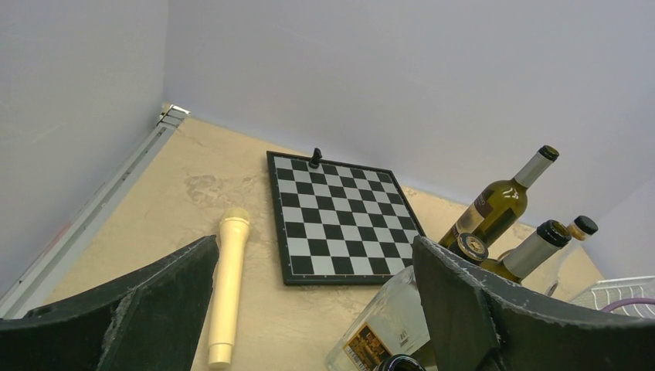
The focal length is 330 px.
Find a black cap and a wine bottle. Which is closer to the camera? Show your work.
Black cap: pixel (583, 222), depth ~ 45.2 cm
Wine bottle: pixel (499, 205), depth ~ 56.0 cm
Comparison: 45.2 < 56.0
Answer: black cap
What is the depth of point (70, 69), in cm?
41.2
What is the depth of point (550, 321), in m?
0.063
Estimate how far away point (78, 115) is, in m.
0.453
